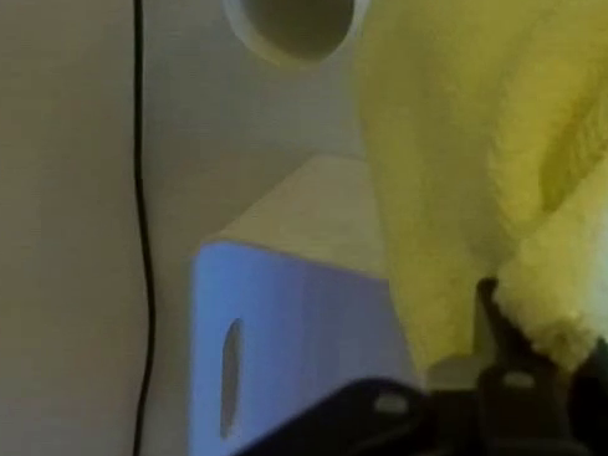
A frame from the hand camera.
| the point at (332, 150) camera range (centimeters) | 65.4 |
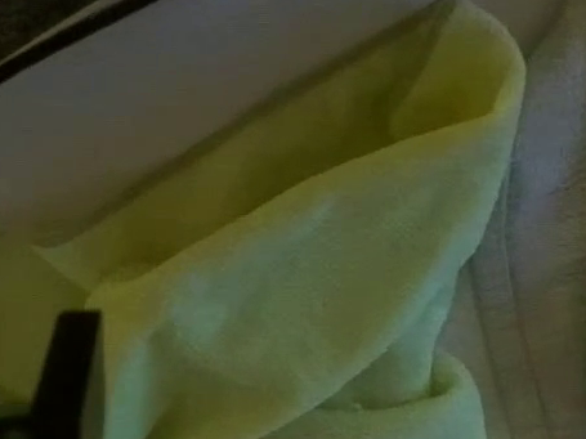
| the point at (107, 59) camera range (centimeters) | 34.9 |
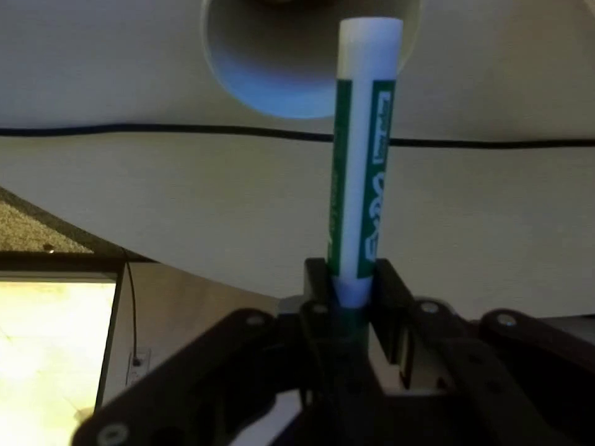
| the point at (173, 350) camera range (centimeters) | 161.1 |
